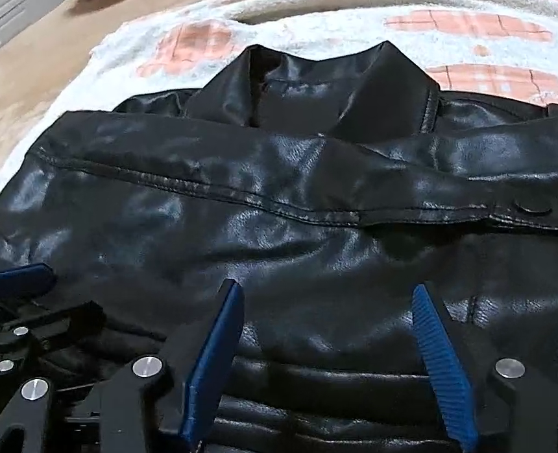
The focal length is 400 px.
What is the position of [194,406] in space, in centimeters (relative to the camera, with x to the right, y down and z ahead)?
(-1.7, 3.5, 7.1)

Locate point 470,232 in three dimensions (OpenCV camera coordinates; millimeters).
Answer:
(81, 4, 156)

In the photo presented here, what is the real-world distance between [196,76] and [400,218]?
0.998 ft

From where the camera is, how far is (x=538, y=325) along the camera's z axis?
4.80 inches

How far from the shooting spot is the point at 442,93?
0.268 meters

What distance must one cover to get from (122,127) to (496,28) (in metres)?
0.371

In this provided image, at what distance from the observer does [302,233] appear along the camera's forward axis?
0.629 ft

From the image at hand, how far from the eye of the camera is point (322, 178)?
200mm

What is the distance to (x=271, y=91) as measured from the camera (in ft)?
1.001

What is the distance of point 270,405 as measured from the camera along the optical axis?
0.147m

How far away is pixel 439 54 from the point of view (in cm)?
32.2

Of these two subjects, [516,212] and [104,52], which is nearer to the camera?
[516,212]

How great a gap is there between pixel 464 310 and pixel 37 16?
2.635 meters

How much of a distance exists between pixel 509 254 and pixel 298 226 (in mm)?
99

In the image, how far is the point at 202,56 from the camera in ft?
1.347

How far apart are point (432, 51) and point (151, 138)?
0.262 metres

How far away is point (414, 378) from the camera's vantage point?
0.413 feet

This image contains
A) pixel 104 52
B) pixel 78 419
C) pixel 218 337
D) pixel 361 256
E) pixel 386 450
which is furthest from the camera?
pixel 104 52

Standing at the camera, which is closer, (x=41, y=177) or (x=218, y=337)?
(x=218, y=337)

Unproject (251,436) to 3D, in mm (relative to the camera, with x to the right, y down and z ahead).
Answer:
(-13, 85, 146)

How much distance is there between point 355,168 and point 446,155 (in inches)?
1.91

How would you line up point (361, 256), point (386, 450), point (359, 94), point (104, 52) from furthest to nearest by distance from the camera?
point (104, 52) > point (359, 94) > point (361, 256) > point (386, 450)
